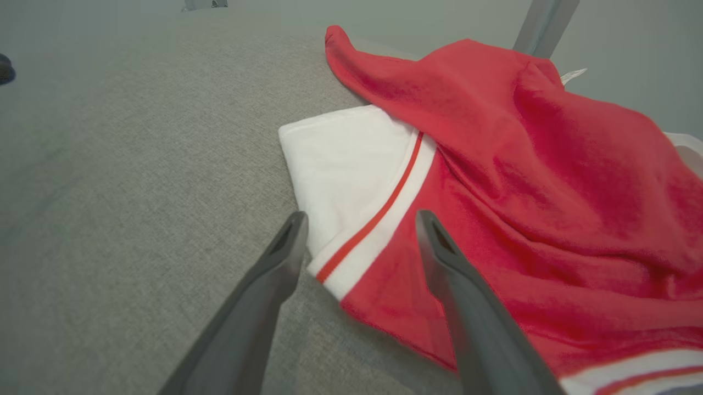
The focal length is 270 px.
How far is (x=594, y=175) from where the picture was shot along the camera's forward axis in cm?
14.3

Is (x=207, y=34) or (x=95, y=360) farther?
(x=207, y=34)

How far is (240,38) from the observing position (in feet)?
1.087

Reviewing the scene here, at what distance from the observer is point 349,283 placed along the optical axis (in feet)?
0.373

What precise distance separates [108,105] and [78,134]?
0.038 metres

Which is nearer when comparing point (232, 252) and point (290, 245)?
point (290, 245)

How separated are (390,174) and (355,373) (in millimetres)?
99

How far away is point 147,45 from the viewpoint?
0.310 metres

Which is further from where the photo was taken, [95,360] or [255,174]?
[255,174]

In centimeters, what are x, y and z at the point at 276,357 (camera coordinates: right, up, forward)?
(-3.0, -6.4, 10.8)

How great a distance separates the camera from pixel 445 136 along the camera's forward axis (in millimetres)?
169

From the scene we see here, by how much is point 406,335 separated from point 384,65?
0.200 meters

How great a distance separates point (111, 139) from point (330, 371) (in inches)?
8.50

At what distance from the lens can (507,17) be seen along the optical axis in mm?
464

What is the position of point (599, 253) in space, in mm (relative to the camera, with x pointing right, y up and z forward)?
(115, -26, 121)

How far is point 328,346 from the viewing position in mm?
111

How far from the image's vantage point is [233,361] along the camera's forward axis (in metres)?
0.057

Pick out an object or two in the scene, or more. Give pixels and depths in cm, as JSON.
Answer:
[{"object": "garment", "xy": [522, 165], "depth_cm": 14.9}]
